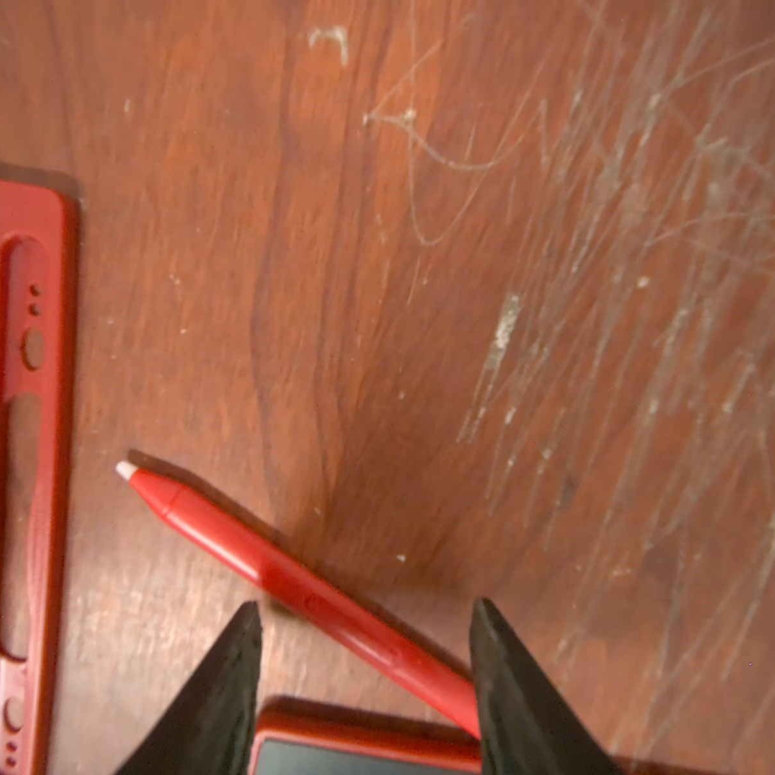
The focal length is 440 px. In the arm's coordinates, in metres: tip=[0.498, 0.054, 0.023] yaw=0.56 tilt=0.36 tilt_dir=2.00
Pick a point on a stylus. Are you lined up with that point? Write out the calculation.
Stylus: pixel (279, 571)
Spot straight below the gripper: (375, 617)
Gap right in the picture: about -0.021 m
Gap up in the picture: about 0.010 m
Picture right, in the arm's axes = (cos(yaw), sin(yaw)) = (cos(0.56), sin(0.56)) = (0.847, 0.531)
Picture up, in the arm's axes = (-sin(yaw), cos(yaw)) = (-0.531, 0.847)
Move = gap right * picture right + gap up * picture up = -0.021 * (0.847, 0.531) + 0.010 * (-0.531, 0.847) = (-0.023, -0.003) m
Target = tip + move = (0.498, 0.054) + (-0.023, -0.003) = (0.475, 0.051) m
Length of the move = sqrt((-0.023)^2 + (-0.003)^2) = 0.023 m
Lined up (within 0.02 m)? 0.023 >= 0.02, so no
